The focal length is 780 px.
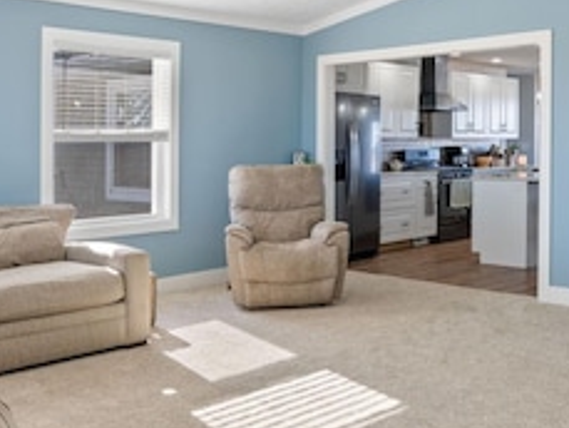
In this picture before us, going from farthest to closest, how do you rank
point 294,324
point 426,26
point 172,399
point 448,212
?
1. point 448,212
2. point 426,26
3. point 294,324
4. point 172,399

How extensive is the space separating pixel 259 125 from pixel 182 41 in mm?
1077

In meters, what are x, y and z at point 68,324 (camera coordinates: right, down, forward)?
(-1.17, 0.59, 4.44)

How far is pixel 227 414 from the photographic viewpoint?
355 cm

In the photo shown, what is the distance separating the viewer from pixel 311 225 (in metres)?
6.18

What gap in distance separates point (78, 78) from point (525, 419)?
13.4 ft

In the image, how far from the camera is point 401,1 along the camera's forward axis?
20.9ft

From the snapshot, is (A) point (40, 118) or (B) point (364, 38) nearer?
(A) point (40, 118)

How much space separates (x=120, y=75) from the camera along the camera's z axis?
6185 mm

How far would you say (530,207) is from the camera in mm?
7254

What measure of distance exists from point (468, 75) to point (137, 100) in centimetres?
482

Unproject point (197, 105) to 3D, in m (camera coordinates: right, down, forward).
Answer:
(-0.71, -0.92, 6.52)

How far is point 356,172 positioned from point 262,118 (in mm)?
1155

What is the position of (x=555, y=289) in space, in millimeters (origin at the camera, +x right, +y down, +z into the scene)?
(1973, 541, 5554)

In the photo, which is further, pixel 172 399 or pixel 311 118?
pixel 311 118

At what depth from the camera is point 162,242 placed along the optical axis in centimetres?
639

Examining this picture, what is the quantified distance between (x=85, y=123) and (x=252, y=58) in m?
1.66

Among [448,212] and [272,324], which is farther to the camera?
[448,212]

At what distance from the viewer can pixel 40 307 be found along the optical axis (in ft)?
14.2

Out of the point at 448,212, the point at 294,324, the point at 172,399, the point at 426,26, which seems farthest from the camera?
the point at 448,212

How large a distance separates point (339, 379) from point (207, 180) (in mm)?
3024

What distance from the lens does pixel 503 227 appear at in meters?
7.37

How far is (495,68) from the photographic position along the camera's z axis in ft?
32.1
